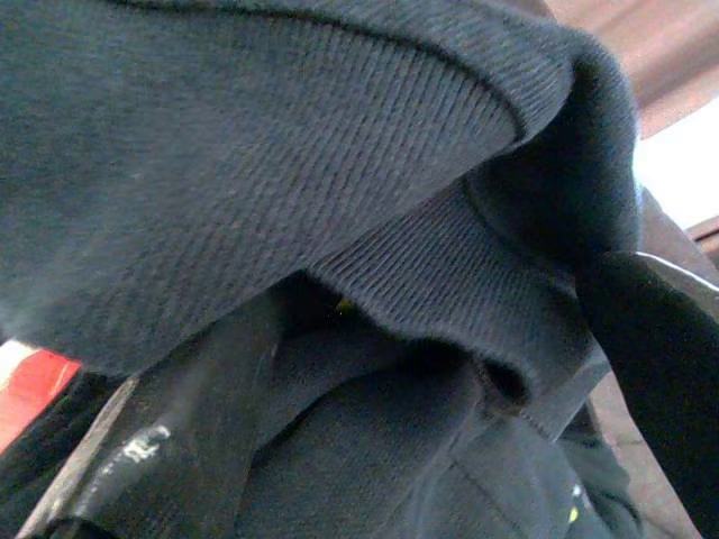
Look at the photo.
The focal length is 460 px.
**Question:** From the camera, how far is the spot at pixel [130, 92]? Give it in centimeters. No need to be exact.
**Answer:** Around 6 centimeters

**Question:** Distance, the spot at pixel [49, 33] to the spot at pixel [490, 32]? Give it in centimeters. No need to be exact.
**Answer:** Around 6 centimeters

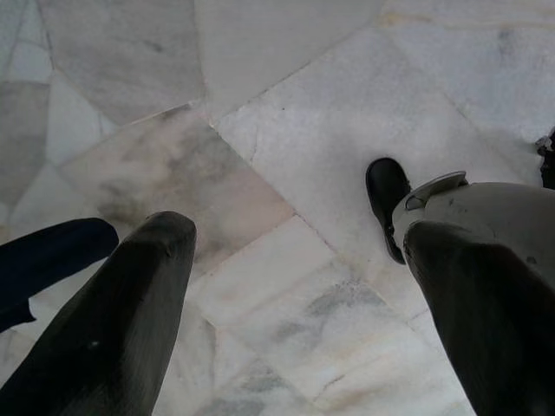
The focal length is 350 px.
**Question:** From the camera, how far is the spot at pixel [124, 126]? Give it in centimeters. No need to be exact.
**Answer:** Around 69 centimeters

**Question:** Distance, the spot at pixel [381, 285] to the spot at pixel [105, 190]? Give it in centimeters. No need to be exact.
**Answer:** Around 59 centimeters

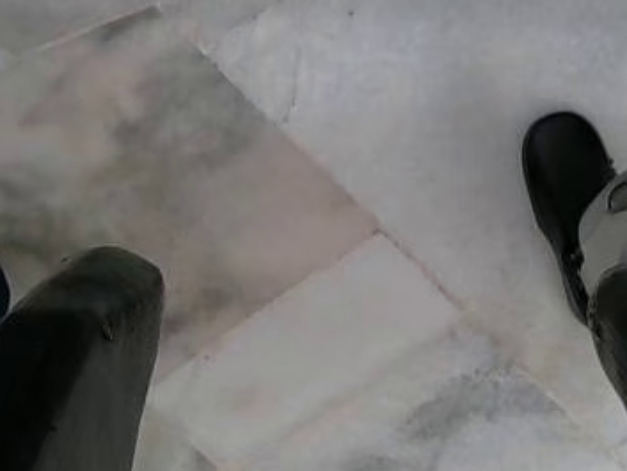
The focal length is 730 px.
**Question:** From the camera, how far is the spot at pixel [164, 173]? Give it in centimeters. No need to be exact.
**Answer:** Around 68 centimeters

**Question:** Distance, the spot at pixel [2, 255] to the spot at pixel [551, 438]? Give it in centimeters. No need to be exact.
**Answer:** Around 57 centimeters

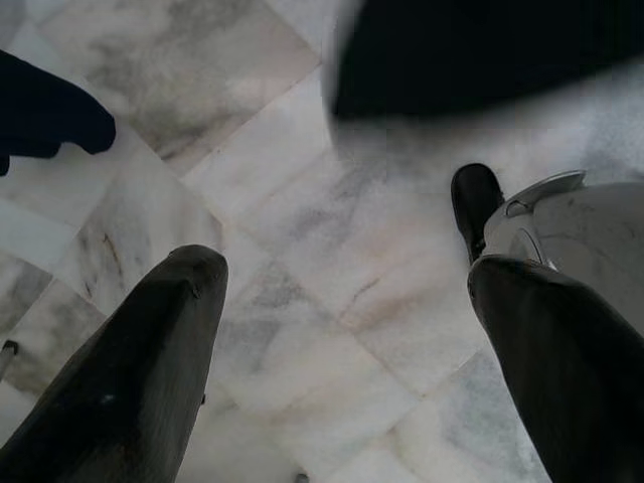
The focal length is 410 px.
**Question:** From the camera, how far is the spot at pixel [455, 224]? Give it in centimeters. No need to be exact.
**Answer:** Around 63 centimeters

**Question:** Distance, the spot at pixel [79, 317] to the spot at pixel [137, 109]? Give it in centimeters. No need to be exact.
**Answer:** Around 43 centimeters

